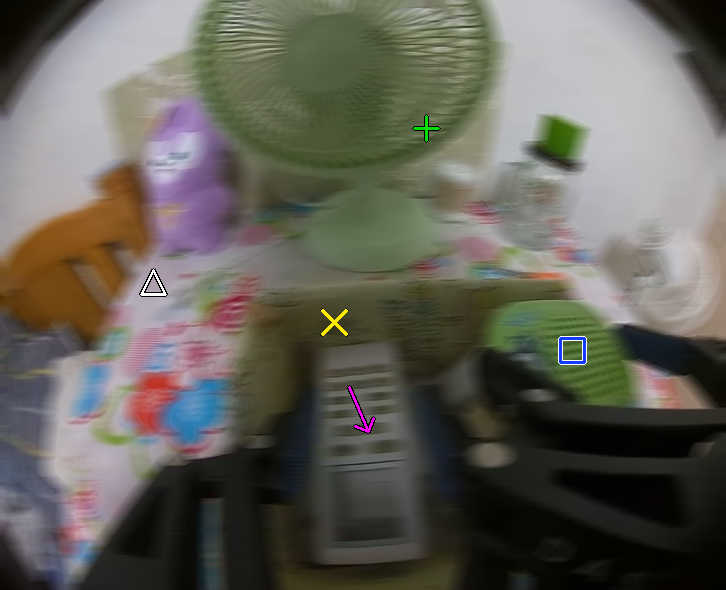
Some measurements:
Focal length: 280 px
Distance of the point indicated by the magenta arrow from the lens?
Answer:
125 mm
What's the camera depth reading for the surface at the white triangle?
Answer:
287 mm
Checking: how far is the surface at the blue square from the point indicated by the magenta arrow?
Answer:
104 mm
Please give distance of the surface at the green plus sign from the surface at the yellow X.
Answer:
147 mm
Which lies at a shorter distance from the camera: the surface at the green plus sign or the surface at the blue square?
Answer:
The surface at the blue square
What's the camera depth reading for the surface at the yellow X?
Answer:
151 mm
